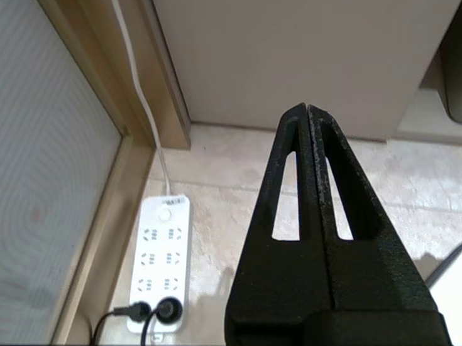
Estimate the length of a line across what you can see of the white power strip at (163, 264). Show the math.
Real span ≈ 8.9 cm
Endpoints: (134, 263), (189, 265)
Apparent span = √((189 − 134)² + (265 − 263)²) = 55 px
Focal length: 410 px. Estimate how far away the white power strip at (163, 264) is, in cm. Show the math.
Depth = focal length × real span ÷ apparent span = 410 × 8.9 ÷ 55 = 66.3 cm
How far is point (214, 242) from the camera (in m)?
0.720
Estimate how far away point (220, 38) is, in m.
0.606
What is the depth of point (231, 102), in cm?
74.6
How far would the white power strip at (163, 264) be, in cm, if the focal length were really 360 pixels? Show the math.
Depth = focal length × real span ÷ apparent span = 360 × 8.9 ÷ 55 = 58.3 cm
